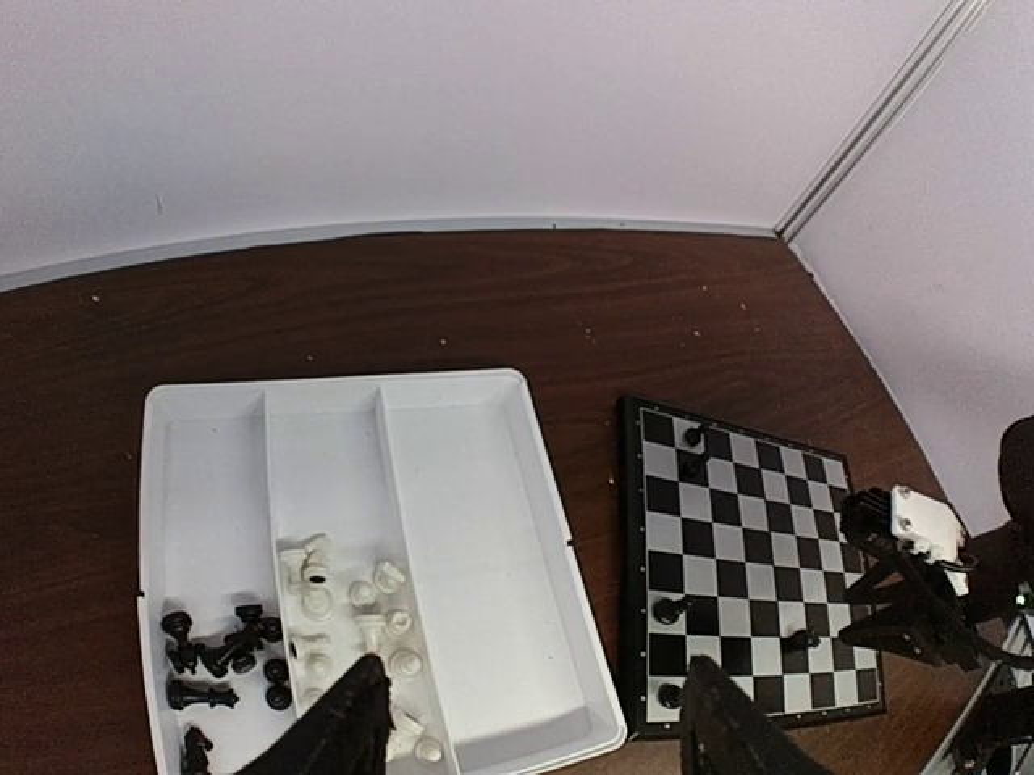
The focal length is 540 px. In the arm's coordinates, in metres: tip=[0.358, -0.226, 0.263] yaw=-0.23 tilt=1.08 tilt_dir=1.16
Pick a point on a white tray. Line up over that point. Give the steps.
White tray: pixel (470, 533)
Spot straight below the gripper: (402, 716)
Error right in the image ~ 0.035 m
Error up in the image ~ 0.127 m
Image right, in the arm's axes = (cos(yaw), sin(yaw)) = (cos(-0.23), sin(-0.23)) = (0.974, -0.228)
Image up, in the arm's axes = (-sin(yaw), cos(yaw)) = (0.228, 0.974)
Move = error right * image right + error up * image up = 0.035 * (0.974, -0.228) + 0.127 * (0.228, 0.974) = (0.063, 0.116) m
New position = tip + move = (0.358, -0.226) + (0.063, 0.116) = (0.421, -0.110) m
Distance to move = sqrt(0.063**2 + 0.116**2) = 0.132 m
Lined up to begin with (within 0.02 m)? 0.132 >= 0.02, so no
